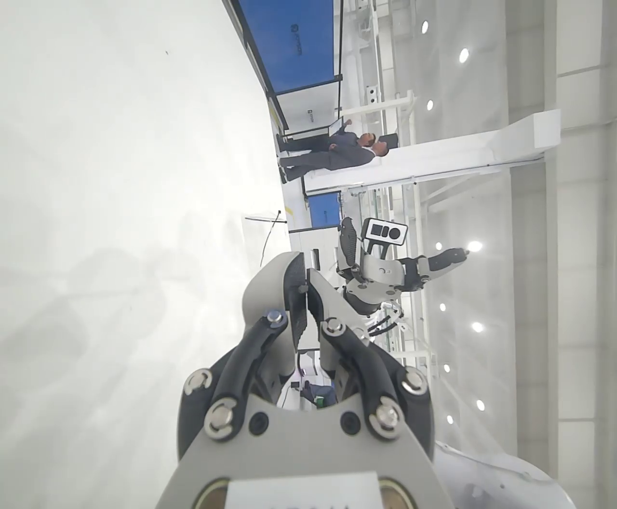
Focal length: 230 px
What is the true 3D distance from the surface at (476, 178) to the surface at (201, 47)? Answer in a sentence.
The estimated distance from the surface at (201, 47) to the surface at (476, 178) is 3.56 m.
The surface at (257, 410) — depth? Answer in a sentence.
Looking through the camera, the surface at (257, 410) is about 0.06 m away.
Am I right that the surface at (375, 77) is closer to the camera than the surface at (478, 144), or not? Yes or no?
no
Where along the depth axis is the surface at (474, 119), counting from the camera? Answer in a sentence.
The surface at (474, 119) sits 2.59 m from the camera.
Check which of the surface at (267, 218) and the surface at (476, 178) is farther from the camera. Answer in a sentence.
Of the surface at (267, 218) and the surface at (476, 178), the more remote from the camera is the surface at (476, 178).
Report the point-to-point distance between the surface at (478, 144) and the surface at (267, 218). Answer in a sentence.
The surface at (267, 218) lies at a distance from the surface at (478, 144) of about 2.88 m.
